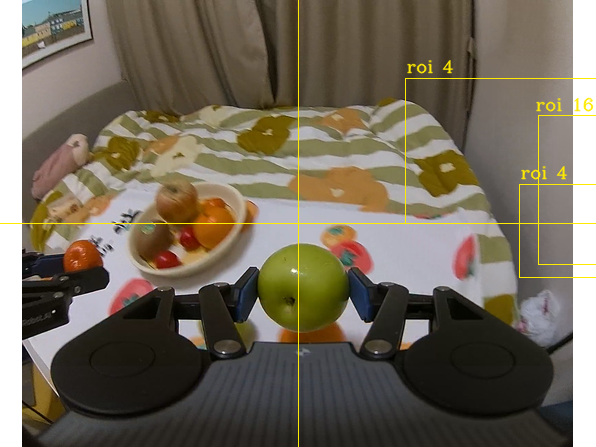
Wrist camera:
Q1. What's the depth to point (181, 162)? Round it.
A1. I'd say 93 cm.

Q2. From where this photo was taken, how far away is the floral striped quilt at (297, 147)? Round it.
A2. Estimated at 86 cm.

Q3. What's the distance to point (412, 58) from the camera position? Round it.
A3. Roughly 102 cm from the viewpoint.

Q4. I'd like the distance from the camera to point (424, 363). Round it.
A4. 5 cm or so.

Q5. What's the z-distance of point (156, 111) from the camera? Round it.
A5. 141 cm.

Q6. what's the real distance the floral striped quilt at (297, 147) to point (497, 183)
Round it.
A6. Somewhere around 81 cm.

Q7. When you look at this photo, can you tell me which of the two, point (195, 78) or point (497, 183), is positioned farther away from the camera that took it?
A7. That would be point (195, 78).

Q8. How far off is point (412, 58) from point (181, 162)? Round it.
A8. ~117 cm

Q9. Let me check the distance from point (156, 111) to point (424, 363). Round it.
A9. They're about 182 cm apart.

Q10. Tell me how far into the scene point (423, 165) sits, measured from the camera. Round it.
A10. 77 cm.

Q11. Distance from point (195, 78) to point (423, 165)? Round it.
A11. About 132 cm, straight-line.

